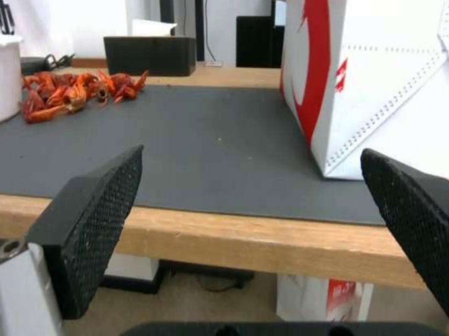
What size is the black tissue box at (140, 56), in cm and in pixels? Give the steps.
True span ≈ 24.1 cm
Edge pixels: (106, 56), (195, 56)
Apparent span = 195 - 106 = 89 px
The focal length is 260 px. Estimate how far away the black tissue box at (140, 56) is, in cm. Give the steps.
Depth = focal length × true span / apparent span = 260 × 24.1 / 89 = 70.4 cm
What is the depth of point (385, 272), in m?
0.18
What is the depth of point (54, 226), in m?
0.07
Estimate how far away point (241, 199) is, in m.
0.24
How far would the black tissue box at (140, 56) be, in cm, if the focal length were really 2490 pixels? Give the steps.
Depth = focal length × true span / apparent span = 2490 × 24.1 / 89 = 674.3 cm
